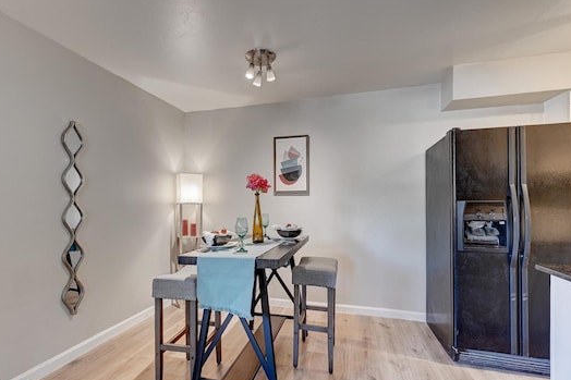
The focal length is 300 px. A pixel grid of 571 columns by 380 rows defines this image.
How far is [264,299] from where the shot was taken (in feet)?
5.65

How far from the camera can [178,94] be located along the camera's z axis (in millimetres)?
3206

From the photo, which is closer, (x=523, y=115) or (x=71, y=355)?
(x=71, y=355)

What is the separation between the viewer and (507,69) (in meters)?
2.69

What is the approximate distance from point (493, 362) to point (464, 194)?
49.0 inches

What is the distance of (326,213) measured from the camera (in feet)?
11.1

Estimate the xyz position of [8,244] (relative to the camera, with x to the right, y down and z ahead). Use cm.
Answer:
(-174, 34, 175)

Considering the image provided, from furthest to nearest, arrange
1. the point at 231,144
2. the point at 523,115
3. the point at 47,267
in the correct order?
the point at 231,144, the point at 523,115, the point at 47,267

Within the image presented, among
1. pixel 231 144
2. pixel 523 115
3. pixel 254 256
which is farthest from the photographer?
pixel 231 144

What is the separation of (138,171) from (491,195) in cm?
308

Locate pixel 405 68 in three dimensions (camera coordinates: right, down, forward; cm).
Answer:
(103, -106, 276)

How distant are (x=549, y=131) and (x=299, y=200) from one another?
6.99 ft

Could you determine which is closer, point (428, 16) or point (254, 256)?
point (254, 256)

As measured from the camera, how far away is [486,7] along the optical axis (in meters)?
1.94

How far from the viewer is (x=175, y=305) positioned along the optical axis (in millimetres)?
3337

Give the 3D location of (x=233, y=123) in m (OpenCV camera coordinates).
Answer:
(-0.64, -0.81, 3.67)

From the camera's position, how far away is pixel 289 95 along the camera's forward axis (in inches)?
131

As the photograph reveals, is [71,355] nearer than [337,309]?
Yes

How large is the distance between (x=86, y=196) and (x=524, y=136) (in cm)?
332

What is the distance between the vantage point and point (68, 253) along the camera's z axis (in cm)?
214

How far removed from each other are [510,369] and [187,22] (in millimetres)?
3294

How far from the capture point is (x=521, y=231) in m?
2.24

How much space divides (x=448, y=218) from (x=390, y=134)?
115 centimetres
